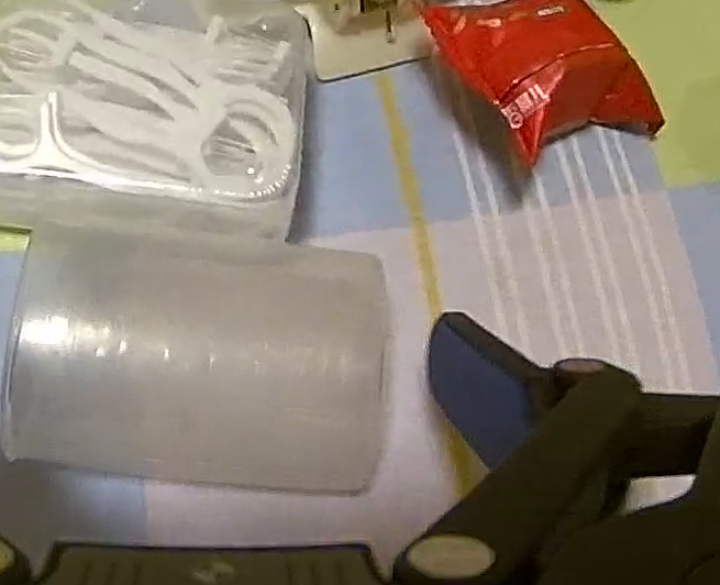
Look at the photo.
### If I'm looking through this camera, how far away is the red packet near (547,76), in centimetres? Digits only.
19.0

